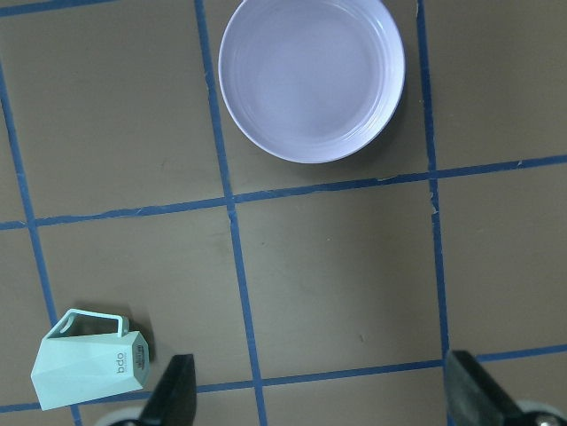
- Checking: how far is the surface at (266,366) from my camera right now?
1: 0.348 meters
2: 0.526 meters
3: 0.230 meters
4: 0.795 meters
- 2
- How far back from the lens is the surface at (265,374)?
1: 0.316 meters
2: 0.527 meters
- 2
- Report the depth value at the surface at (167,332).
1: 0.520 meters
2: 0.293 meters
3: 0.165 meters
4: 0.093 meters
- 1
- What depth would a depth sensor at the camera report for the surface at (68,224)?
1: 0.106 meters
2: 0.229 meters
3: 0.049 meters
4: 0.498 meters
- 4
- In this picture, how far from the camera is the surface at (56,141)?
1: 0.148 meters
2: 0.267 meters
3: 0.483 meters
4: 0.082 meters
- 3
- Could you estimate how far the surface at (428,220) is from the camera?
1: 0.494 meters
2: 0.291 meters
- 1
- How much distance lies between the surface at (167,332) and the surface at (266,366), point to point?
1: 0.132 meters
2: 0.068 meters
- 1
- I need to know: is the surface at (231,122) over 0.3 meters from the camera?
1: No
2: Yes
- 2
